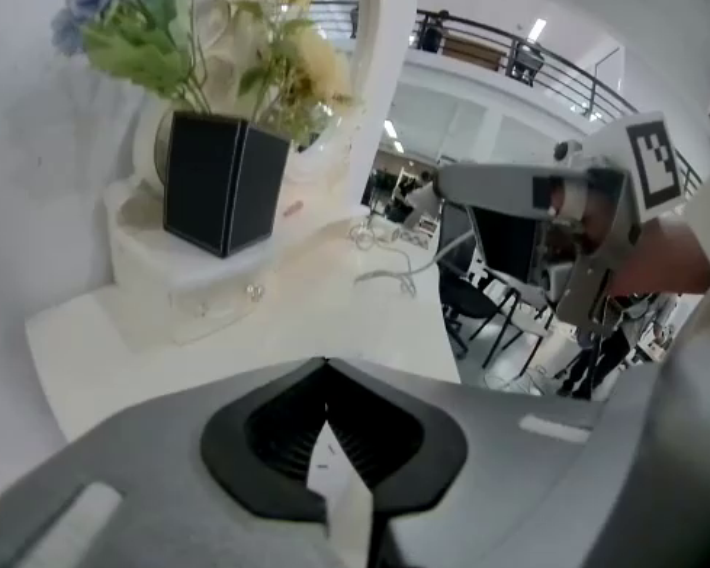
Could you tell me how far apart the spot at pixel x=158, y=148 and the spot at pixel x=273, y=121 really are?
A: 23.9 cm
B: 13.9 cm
B: 13.9 cm
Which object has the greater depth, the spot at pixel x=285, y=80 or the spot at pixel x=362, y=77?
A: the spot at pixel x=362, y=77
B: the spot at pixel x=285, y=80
A: the spot at pixel x=362, y=77
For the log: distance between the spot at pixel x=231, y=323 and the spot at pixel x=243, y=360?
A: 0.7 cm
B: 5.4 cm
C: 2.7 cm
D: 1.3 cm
B: 5.4 cm
